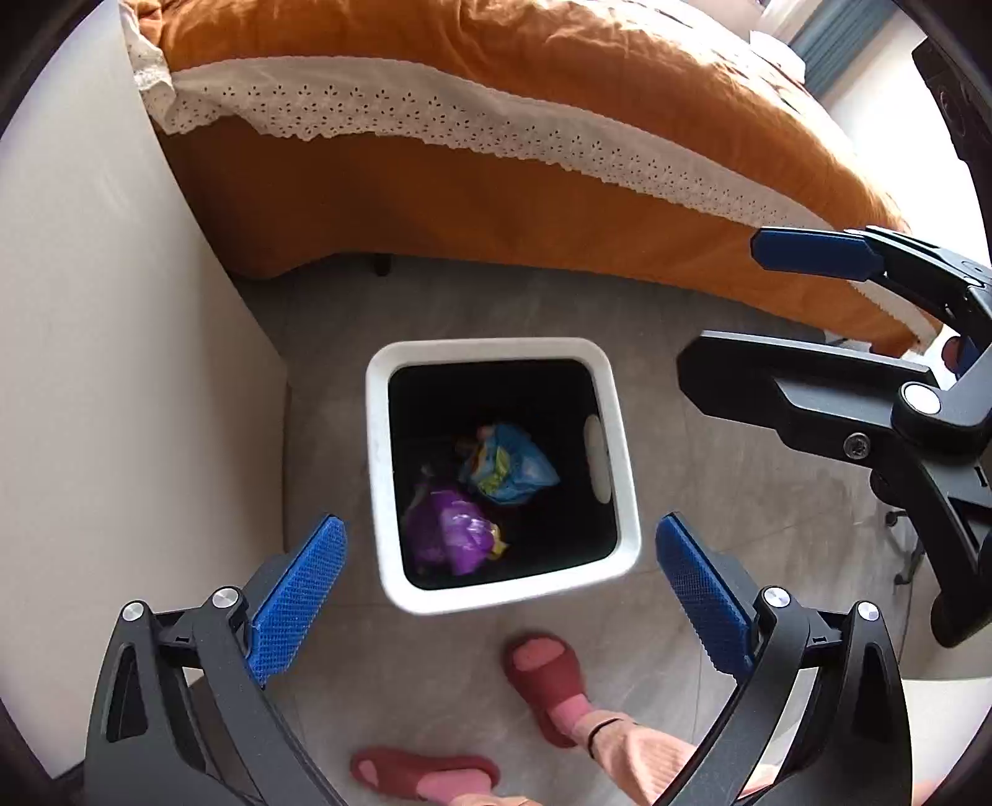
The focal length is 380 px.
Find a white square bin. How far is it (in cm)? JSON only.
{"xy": [428, 393], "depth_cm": 36.4}
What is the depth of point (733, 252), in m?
0.473
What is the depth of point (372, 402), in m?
0.274
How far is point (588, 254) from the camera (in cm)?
52.1
